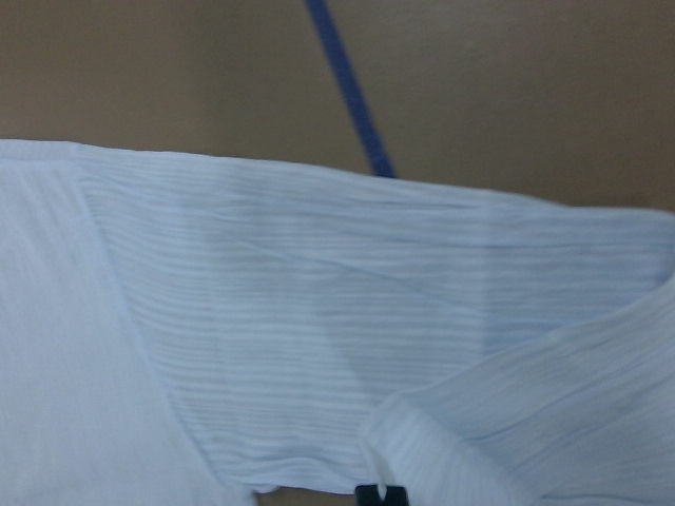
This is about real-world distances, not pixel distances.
Judging from the image, how far is the point at (275, 361) from the point at (247, 222)? Reply in plain English. The segment joining the point at (275, 361) and the point at (247, 222) has a length of 75 mm.
Who is nearer to the camera, the point at (4, 436) or the point at (275, 361)? Reply in plain English. Between the point at (4, 436) and the point at (275, 361), the one closer to the camera is the point at (275, 361).
Would you say the point at (441, 72) is behind the point at (257, 470), depth-wise, from the camera's view? no
I want to know how far the point at (1, 86) is from the camera. Reply in plain English. In this image, the depth of the point at (1, 86) is roughly 308 mm.
What depth does the camera see the point at (247, 222) at? Reply in plain English. From the lens, the point at (247, 222) is about 260 mm away.
